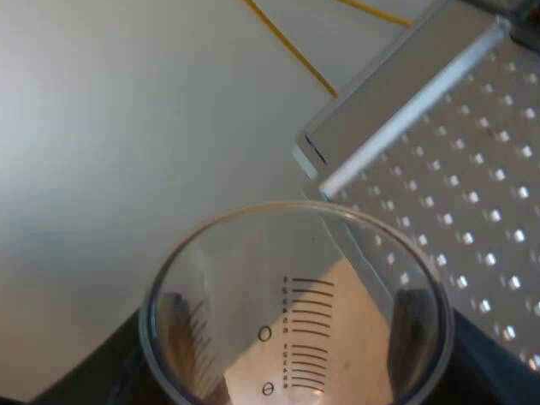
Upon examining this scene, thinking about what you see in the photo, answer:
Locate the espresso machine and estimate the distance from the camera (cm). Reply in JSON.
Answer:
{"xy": [458, 169], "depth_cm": 30.1}

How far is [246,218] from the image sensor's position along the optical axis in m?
0.114

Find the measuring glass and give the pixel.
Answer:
[308,254]

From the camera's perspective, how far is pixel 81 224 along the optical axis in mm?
1065

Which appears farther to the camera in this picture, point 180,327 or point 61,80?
point 61,80

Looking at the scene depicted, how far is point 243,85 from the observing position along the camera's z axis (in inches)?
40.47

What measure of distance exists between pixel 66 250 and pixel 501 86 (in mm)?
968

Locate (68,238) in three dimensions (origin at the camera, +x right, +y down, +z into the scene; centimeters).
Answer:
(-41.1, 7.4, 107.2)

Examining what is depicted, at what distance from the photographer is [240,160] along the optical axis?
1112 millimetres

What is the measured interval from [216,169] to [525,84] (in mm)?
849

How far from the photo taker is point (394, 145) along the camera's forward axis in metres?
0.342

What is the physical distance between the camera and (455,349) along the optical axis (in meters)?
0.088

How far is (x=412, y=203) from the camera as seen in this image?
0.312 metres

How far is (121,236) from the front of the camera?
1113mm

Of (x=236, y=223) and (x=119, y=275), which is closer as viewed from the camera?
(x=236, y=223)

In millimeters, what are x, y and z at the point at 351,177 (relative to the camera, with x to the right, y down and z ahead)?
(56, -17, 355)

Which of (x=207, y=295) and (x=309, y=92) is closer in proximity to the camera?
(x=207, y=295)

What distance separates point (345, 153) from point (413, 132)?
0.165ft

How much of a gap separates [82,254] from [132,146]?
0.265m
